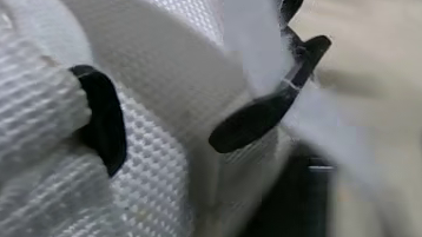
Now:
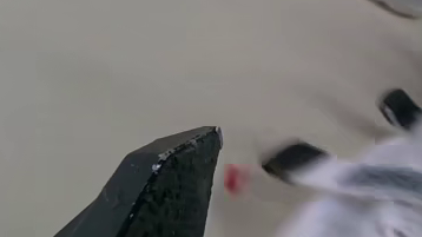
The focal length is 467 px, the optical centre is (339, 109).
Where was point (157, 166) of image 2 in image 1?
on the gripper
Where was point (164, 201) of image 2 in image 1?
on the gripper
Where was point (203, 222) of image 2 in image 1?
on the gripper
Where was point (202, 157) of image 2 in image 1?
on the gripper
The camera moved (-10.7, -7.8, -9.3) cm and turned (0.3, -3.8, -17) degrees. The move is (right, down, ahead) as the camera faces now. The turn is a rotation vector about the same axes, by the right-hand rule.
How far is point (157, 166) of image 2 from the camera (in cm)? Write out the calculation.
Match in image 1: it moves with the camera, so can't triangulate
Depth ~ 7.1 cm
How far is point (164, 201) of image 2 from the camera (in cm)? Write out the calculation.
Match in image 1: it moves with the camera, so can't triangulate
Depth ~ 7.1 cm
